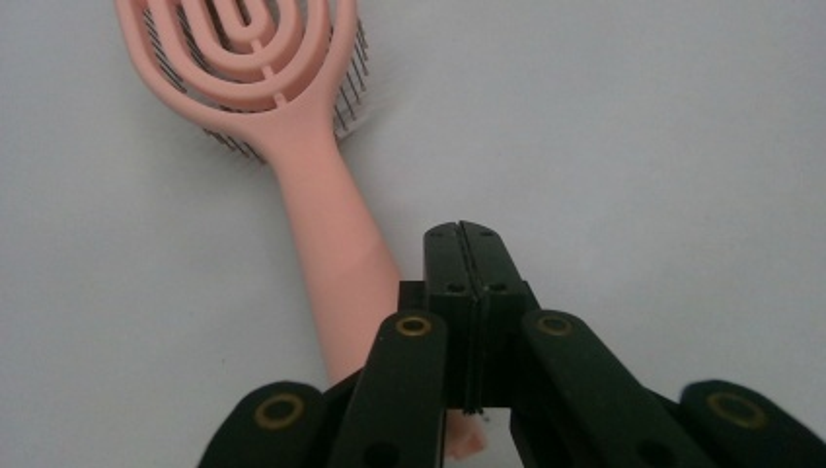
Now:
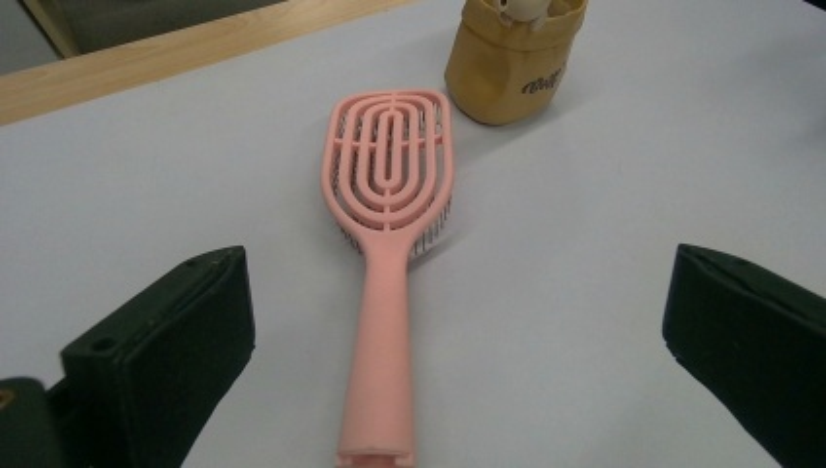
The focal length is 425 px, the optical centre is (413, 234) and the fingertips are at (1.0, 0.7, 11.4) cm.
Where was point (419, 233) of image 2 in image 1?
[334, 86]
